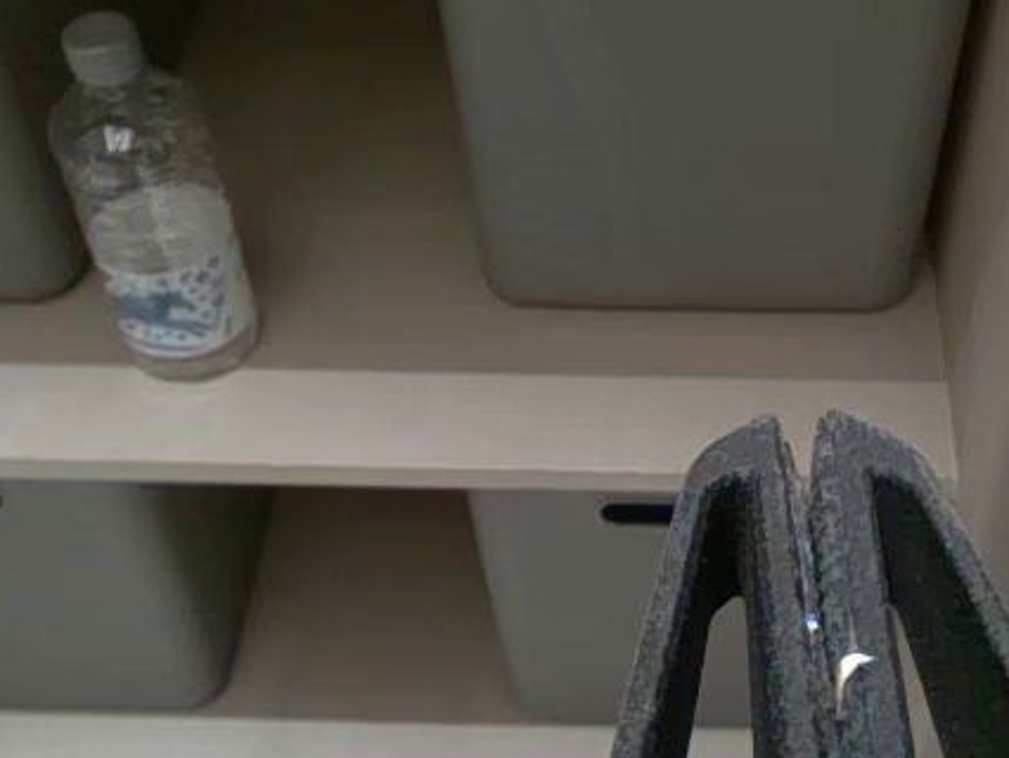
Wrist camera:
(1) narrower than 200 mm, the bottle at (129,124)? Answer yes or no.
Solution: yes
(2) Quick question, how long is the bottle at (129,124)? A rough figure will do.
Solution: 19 cm
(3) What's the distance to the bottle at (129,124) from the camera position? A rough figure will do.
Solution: 70 cm
